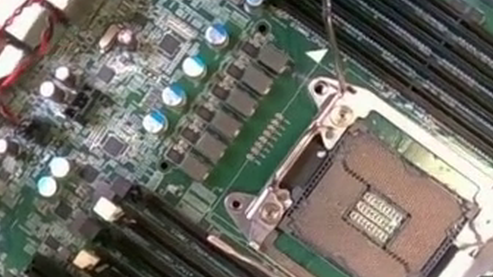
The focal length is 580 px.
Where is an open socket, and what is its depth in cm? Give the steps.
Position in the image: (373, 214)
Edge pixels: (290, 154), (483, 275)
Size in the image = √((483 − 290)² + (275 − 154)²) = 228 px
Physical size ≈ 8.5 cm
Distance = focal length × physical size ÷ size in the image = 580 × 8.5 ÷ 228 = 21.6 cm
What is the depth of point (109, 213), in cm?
21.7
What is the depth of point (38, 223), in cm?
23.9
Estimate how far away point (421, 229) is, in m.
0.225
